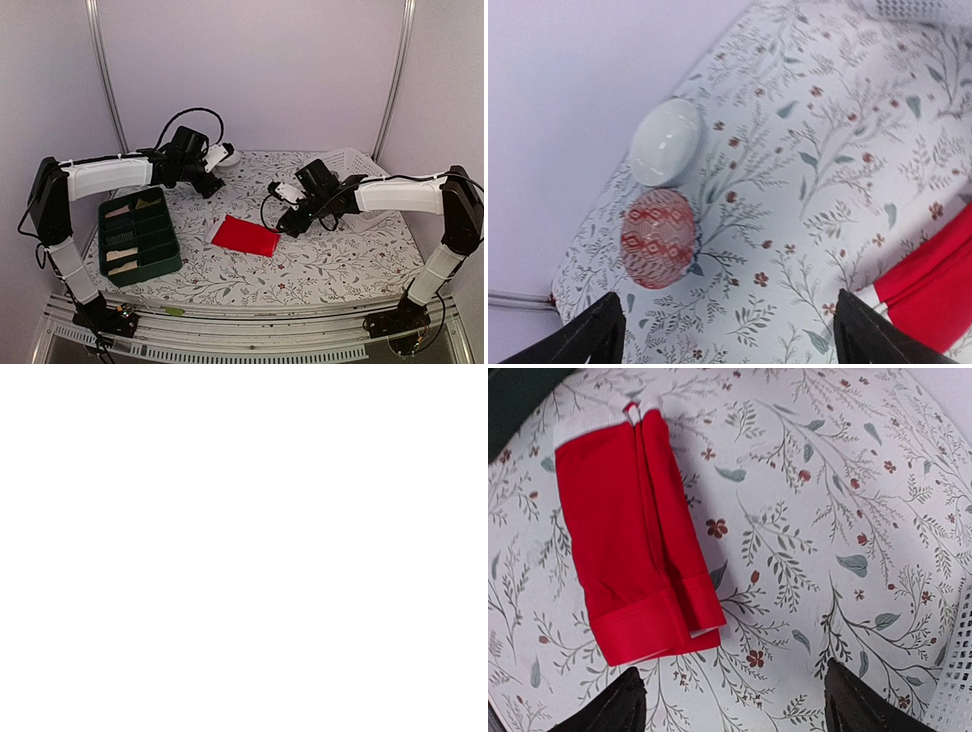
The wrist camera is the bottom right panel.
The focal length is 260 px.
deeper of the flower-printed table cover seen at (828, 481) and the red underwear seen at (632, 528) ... the flower-printed table cover
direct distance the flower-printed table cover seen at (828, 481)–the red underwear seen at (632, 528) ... 17.2 cm
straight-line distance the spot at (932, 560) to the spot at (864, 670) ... 13.8 cm
